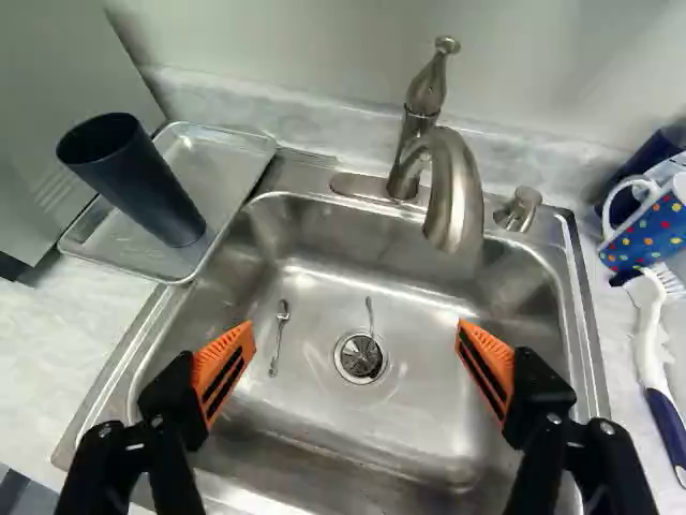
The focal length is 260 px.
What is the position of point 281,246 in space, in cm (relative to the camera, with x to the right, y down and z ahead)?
(-15.9, -5.0, 57.3)

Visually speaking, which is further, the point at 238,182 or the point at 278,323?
the point at 278,323

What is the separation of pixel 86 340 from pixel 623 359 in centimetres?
73.2

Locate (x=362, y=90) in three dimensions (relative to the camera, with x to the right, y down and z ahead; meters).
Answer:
(0.018, -0.303, 0.432)

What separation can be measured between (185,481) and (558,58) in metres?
0.548

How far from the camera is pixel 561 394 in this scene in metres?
0.106

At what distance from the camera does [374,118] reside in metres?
0.443

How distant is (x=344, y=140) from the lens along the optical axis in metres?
0.488

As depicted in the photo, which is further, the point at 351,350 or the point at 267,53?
the point at 351,350

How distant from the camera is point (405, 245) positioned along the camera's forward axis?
500 millimetres

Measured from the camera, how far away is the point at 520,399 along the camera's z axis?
11.2 centimetres

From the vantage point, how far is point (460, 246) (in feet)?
0.695

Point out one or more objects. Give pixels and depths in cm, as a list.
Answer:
- little spoon [280,338]: 55.0 cm
- sink [354,420]: 48.9 cm
- metal tray [220,173]: 48.6 cm
- tap [456,193]: 21.3 cm
- dark cup [137,182]: 29.4 cm
- drain [361,357]: 54.6 cm

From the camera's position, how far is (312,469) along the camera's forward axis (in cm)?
37.5

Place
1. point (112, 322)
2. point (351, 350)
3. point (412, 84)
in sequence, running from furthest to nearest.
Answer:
point (351, 350), point (112, 322), point (412, 84)

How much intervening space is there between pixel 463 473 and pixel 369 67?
689mm

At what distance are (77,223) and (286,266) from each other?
35.3 centimetres

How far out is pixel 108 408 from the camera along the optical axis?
0.987 ft
